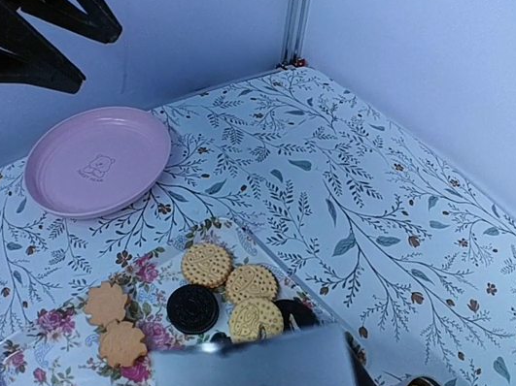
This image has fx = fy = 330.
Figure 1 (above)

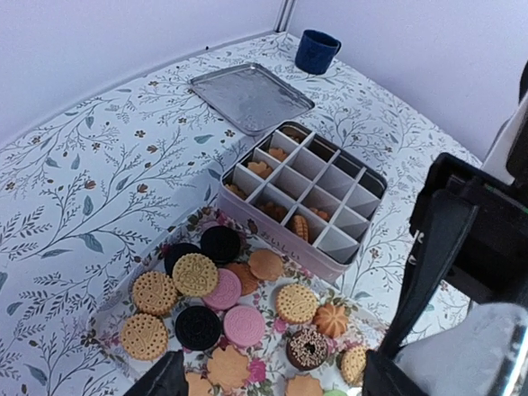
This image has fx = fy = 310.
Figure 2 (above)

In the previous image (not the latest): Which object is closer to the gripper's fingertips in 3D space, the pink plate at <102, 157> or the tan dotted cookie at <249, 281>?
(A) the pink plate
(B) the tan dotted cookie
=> B
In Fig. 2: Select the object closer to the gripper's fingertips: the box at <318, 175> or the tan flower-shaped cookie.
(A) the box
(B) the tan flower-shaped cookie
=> B
